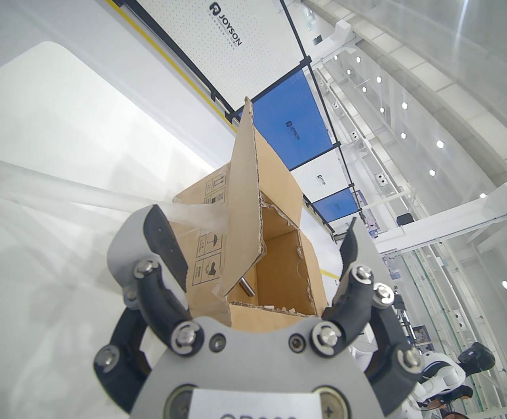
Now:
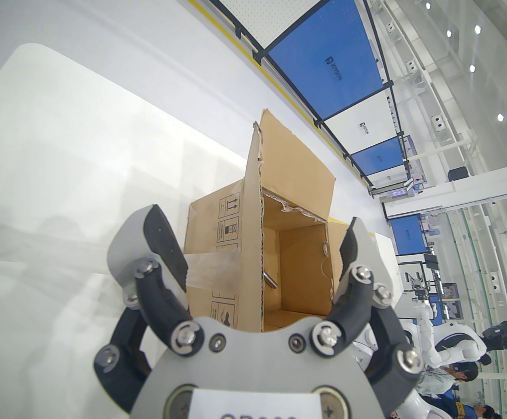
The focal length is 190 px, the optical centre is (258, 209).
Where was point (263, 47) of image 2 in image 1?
[234, 109]
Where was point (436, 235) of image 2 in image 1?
[397, 279]
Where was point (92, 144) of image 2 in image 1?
[94, 127]
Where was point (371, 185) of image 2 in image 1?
[333, 232]
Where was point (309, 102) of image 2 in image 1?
hidden
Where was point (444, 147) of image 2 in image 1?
[389, 198]
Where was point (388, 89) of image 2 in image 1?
[337, 148]
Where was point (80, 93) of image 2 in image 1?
[90, 89]
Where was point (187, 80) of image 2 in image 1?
[166, 125]
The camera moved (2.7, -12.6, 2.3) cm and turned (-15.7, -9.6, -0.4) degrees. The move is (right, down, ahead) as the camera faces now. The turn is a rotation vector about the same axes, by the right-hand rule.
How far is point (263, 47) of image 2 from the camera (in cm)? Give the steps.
Match in image 1: (234, 109)
Lens distortion: too large to triangulate
Depth ≈ 195.3 cm
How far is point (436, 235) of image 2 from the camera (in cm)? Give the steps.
Match in image 1: (397, 279)
Lens distortion: too large to triangulate
Depth ≈ 622.2 cm
